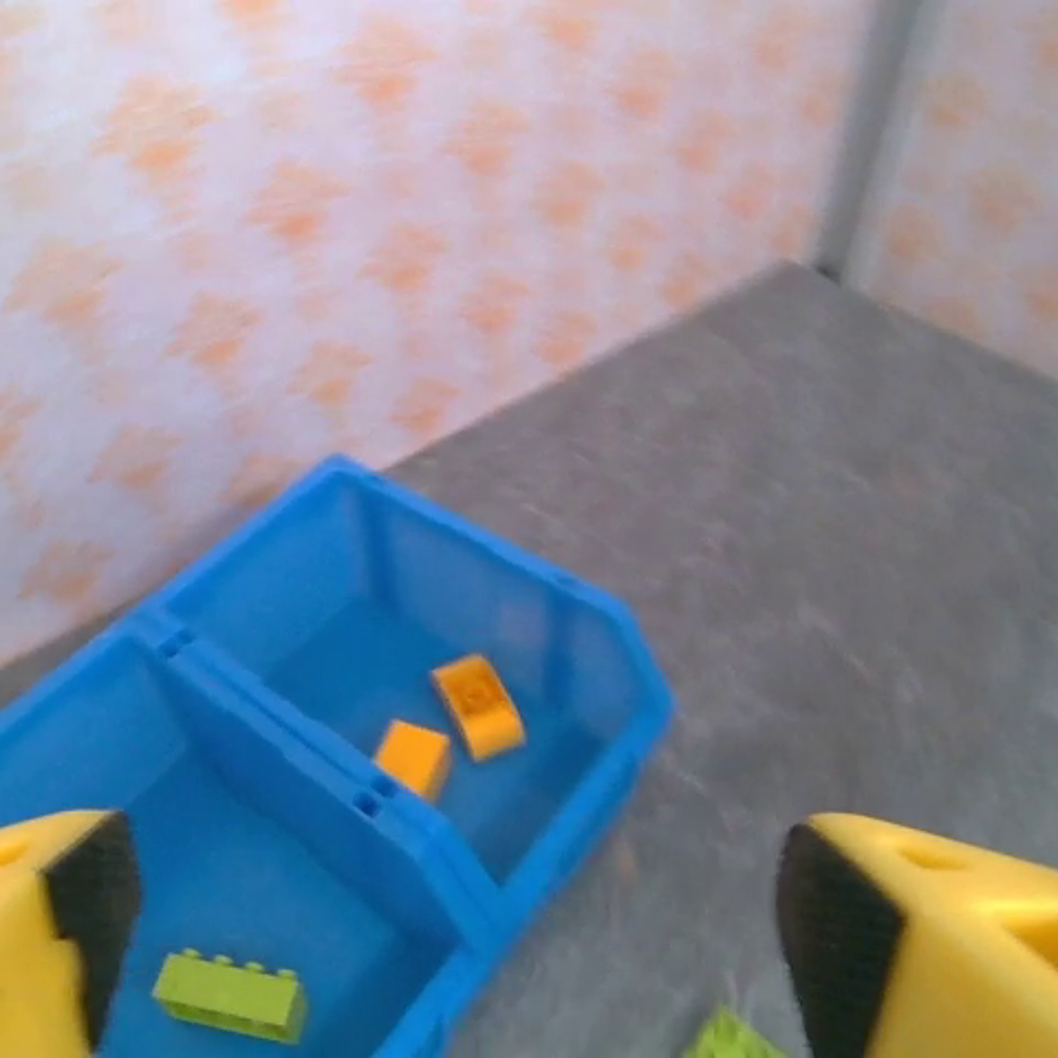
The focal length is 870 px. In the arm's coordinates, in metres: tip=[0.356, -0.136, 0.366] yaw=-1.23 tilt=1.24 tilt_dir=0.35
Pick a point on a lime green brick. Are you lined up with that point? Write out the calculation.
Lime green brick: pixel (217, 992)
Going straight down, the gripper lands: below the image
Error right in the image ≈ -0.122 m
Error up in the image ≈ 0.087 m
Image right, in the arm's axes = (cos(yaw), sin(yaw)) = (cos(-1.23), sin(-1.23)) = (0.334, -0.942)
Image up, in the arm's axes = (-sin(yaw), cos(yaw)) = (0.942, 0.334)
Move = error right × image right + error up × image up = -0.122 × (0.334, -0.942) + 0.087 × (0.942, 0.334) = (0.041, 0.144) m
New position = tip + move = (0.356, -0.136) + (0.041, 0.144) = (0.397, 0.008) m
Distance to move = √(0.041² + 0.144²) = 0.150 m
Lined up (within 0.02 m)? 0.150 ≥ 0.02, so no
